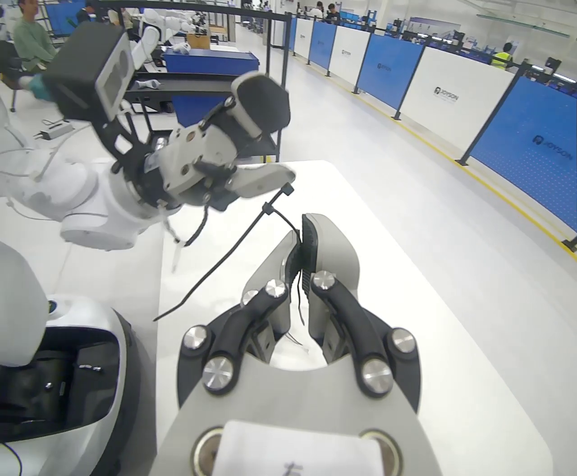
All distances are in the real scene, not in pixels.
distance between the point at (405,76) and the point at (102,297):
4.51 m
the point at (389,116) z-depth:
3.79 m
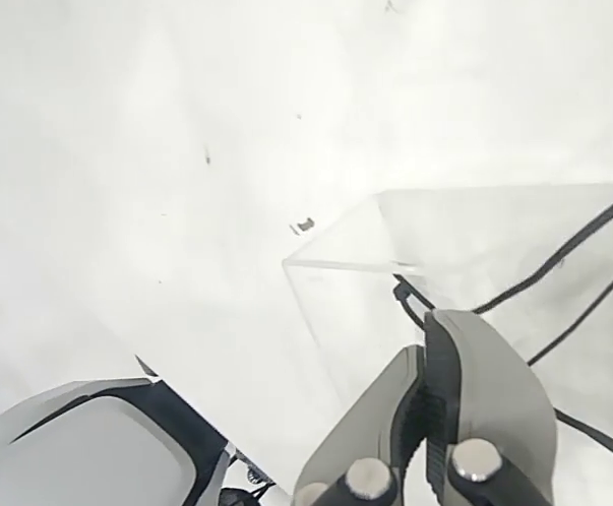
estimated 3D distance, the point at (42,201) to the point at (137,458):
0.31 m
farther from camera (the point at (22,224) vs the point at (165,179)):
the point at (22,224)
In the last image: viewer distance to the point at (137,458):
0.50 m
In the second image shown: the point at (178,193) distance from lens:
0.21 m
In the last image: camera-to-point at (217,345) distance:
0.26 m
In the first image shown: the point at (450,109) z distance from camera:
2.85 m
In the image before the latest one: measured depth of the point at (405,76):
3.34 m
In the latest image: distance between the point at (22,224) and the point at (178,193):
0.16 m
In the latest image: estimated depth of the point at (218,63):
0.17 m
